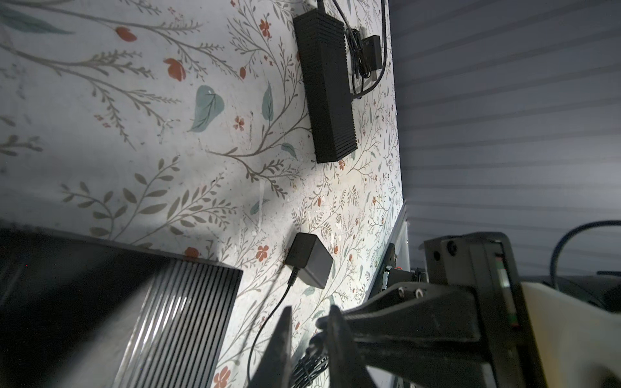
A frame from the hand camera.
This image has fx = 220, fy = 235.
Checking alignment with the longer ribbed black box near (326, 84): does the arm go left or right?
right
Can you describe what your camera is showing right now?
A black gripper reaches over a white surface with a leaf and flower pattern, where a small black block with a cord, a longer ribbed black box and part of a dark ribbed object are lying, with grey slatted panelling beyond.
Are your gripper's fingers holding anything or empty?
Empty
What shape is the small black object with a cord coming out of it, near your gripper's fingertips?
It is roughly cube-shaped.
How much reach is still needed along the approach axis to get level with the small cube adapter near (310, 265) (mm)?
97
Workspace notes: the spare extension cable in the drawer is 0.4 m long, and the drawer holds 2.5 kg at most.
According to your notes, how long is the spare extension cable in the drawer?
The spare extension cable is 0.4 m long.
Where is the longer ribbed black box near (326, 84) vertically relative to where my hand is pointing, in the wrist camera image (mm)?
81 up
